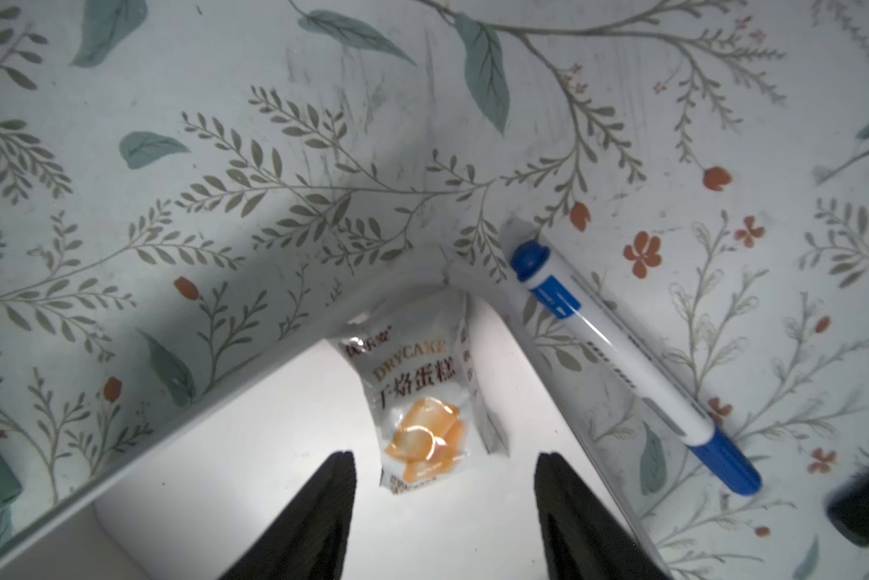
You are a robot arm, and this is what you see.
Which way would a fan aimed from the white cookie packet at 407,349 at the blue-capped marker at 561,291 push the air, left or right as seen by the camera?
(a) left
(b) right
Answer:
b
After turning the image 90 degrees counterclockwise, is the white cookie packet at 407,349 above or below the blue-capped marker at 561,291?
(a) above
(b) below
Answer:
b
